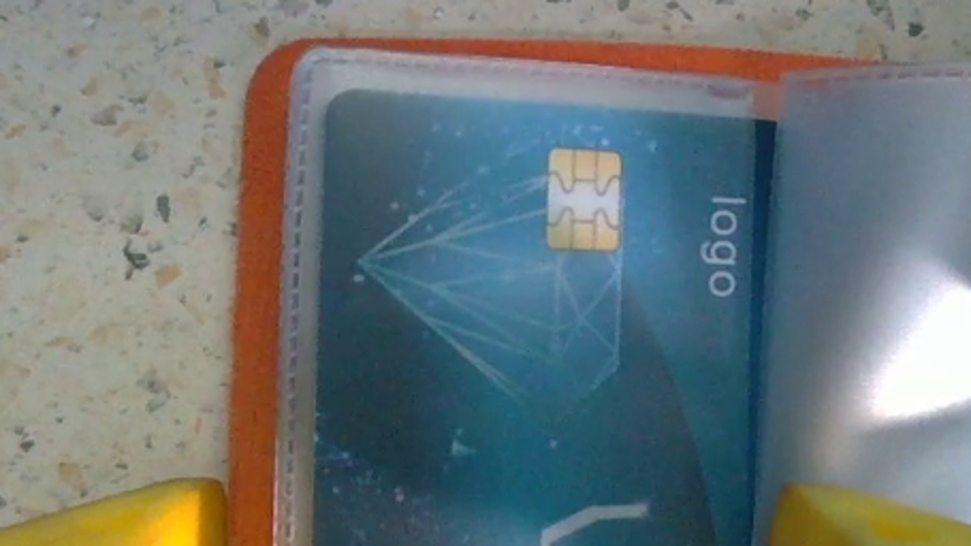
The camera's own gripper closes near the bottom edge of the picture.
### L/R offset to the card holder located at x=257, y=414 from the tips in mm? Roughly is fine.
Just about 27 millimetres left.

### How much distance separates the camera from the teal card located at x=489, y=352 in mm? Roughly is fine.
89 millimetres from the camera.

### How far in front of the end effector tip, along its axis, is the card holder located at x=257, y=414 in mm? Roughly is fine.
5 millimetres forward.

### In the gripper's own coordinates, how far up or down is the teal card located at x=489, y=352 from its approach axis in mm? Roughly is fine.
Nudge it 20 millimetres up.

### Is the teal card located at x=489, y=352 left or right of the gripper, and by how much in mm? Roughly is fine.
Roughly 1 millimetre left for the teal card located at x=489, y=352.

